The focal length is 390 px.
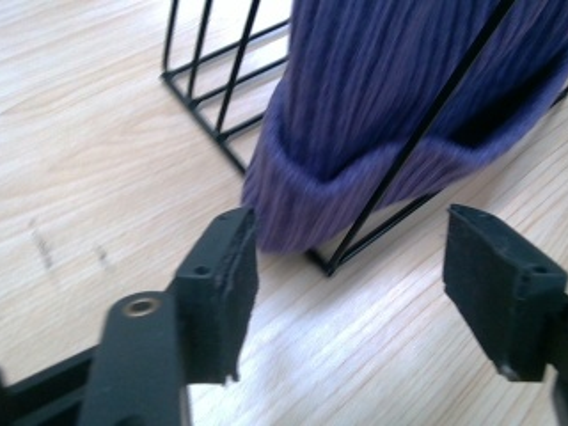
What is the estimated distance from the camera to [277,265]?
0.178 metres

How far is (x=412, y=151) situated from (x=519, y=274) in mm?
79

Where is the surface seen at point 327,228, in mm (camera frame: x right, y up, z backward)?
(18, -6, -154)

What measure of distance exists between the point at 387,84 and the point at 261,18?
7.14 inches

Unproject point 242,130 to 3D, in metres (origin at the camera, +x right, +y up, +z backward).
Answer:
(-0.023, 0.046, -0.216)

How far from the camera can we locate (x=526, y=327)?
0.070 m

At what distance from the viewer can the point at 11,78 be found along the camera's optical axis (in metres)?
0.243

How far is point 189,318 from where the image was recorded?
0.245 feet

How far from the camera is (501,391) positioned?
0.472 feet

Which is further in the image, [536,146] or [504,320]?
[536,146]

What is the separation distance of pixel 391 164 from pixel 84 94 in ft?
0.622

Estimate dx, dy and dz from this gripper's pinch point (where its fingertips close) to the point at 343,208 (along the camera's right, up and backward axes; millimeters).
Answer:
(5, 9, -35)

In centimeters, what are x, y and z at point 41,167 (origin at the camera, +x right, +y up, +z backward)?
(-12.5, 2.3, -20.8)

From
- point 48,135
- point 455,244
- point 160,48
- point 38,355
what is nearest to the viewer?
point 455,244

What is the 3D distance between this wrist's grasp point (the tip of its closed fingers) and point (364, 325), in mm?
65

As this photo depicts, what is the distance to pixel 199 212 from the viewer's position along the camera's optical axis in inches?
7.53

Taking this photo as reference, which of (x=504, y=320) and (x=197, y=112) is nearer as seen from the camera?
(x=504, y=320)

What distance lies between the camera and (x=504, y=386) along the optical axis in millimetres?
145

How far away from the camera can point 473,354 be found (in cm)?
15.2

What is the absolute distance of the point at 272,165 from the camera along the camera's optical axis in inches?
5.38

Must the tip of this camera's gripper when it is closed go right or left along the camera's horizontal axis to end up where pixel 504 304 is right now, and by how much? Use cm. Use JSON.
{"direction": "right", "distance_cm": 2.6}

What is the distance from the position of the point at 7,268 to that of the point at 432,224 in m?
0.197

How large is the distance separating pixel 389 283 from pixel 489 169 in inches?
3.46

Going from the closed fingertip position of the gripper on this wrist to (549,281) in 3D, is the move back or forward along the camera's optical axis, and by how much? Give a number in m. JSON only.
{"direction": "back", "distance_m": 0.045}

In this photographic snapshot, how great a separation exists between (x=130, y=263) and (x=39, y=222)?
0.166ft

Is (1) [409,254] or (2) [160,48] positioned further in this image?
(2) [160,48]

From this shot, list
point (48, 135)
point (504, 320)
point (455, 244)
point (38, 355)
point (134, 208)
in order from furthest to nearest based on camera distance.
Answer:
point (48, 135)
point (134, 208)
point (38, 355)
point (455, 244)
point (504, 320)
